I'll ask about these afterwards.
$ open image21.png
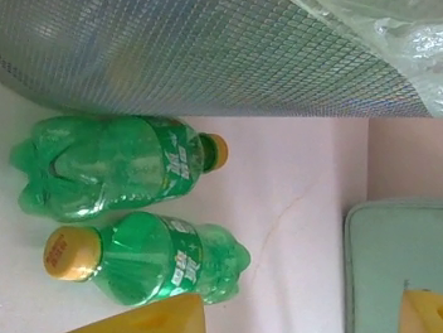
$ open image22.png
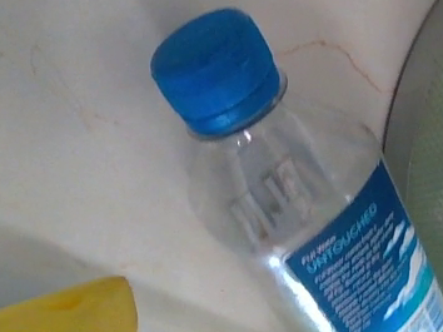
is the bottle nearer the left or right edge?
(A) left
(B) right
(B)
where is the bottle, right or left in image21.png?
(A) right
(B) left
(B)
